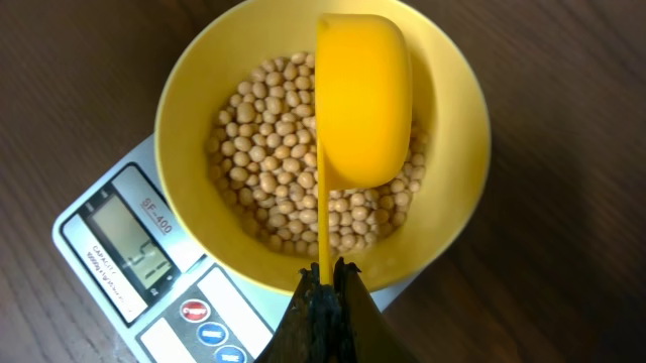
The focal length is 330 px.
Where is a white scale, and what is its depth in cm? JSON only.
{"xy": [192, 316], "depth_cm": 16.1}
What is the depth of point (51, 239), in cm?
18.8
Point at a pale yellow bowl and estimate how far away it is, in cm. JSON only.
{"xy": [265, 29], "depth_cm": 13.9}
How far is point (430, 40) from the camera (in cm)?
12.5
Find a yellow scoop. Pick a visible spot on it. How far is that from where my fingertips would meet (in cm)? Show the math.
Where the fingertips would meet: at (319, 300), depth ≈ 9.5 cm
Yellow scoop: at (364, 84), depth ≈ 10.2 cm
Forward = object depth − fingertip depth = 10.2 − 9.5 = 0.7 cm
Right of the fingertips ≈ 1.4 cm
Down from the fingertips ≈ -6.5 cm
Straight-line distance = √(forward² + right² + down²) = √(0.7² + 1.4² + (-6.5)²) = 6.7 cm
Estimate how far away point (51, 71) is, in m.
0.213
